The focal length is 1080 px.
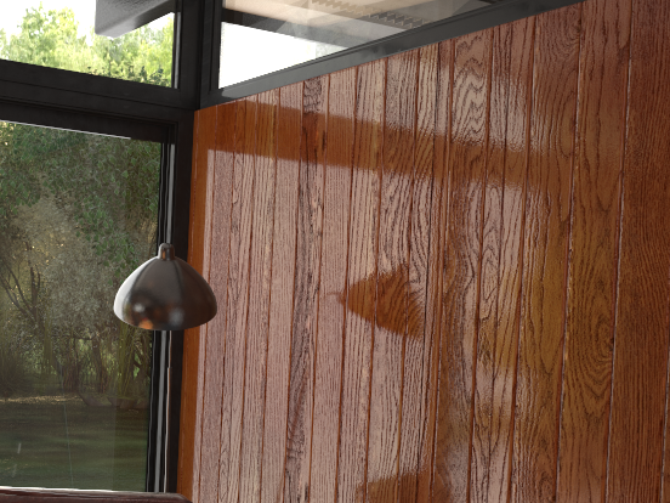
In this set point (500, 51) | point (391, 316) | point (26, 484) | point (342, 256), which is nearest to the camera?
point (500, 51)

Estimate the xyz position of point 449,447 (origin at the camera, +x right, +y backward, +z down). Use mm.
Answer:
(246, -2297, 420)

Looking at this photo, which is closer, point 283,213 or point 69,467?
point 283,213

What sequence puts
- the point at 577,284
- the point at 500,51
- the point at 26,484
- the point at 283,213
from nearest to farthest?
the point at 577,284 < the point at 500,51 < the point at 283,213 < the point at 26,484

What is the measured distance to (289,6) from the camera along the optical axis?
9.94 ft

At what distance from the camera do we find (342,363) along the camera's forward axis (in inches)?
104

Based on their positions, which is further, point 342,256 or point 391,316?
point 342,256

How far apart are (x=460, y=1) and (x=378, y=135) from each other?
36 cm

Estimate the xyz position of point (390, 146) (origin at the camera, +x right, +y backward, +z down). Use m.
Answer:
(0.13, -2.55, -0.24)

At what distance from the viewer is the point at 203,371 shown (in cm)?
323

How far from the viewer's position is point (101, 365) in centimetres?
325

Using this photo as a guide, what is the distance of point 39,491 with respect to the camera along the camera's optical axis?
8.66 ft

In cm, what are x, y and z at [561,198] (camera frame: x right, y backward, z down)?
(43, -210, -10)

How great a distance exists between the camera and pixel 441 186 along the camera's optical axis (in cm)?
239

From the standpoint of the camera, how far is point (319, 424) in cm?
270

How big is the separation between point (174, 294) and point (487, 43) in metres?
0.93

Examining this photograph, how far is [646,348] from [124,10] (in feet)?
6.63

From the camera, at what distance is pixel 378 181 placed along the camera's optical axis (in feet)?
8.45

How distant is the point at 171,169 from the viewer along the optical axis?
3354mm

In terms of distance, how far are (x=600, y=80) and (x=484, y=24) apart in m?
0.38

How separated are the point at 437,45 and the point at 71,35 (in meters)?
1.26

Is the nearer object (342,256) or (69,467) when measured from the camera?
(342,256)

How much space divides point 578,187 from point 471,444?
58 centimetres
